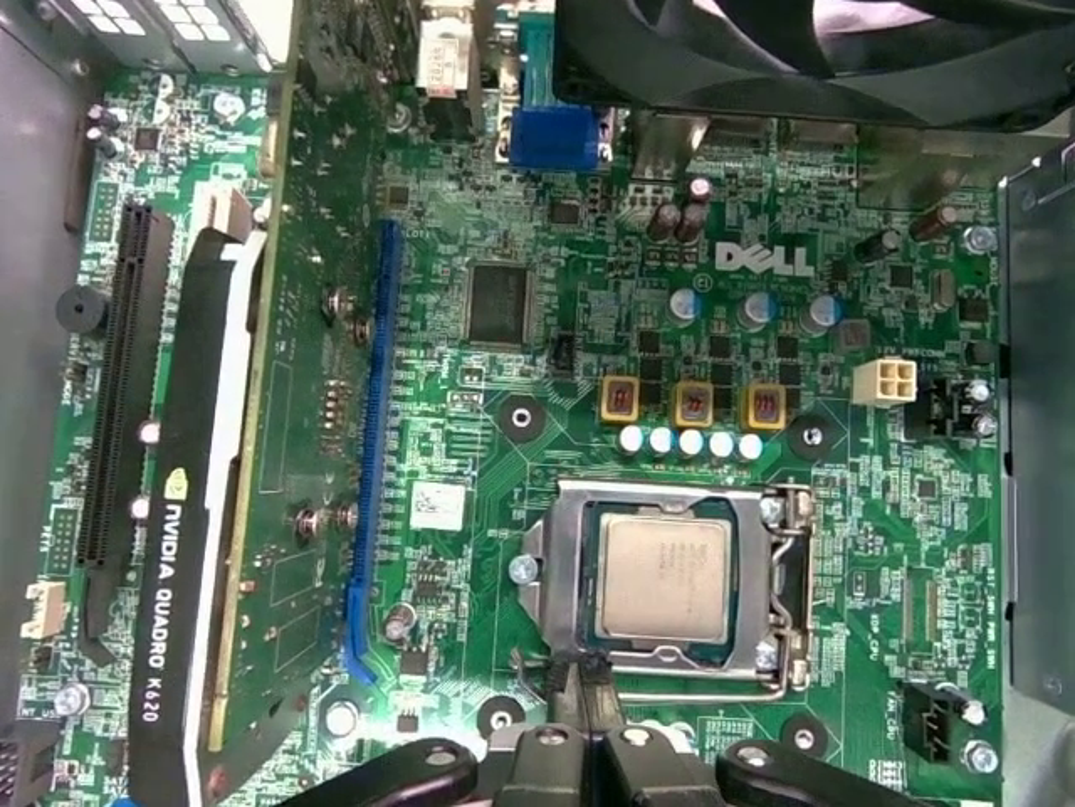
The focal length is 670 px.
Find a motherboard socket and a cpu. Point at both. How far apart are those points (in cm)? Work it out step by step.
Motherboard socket: pixel (786, 580), depth: about 16.5 cm
Cpu: pixel (667, 577), depth: about 16.1 cm
Gap in the image plane: about 3.1 cm
Depth gap = 16.5 - 16.1 = 0.4 cm
Straight-line distance = sqrt(gap in the image plane^2 + depth gap^2) = sqrt(3.1^2 + 0.4^2) = 3.1 cm
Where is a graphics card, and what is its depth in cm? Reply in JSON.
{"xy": [187, 555], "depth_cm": 9.7}
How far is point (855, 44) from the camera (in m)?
0.118
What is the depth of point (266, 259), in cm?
10.1
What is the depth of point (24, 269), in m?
0.160
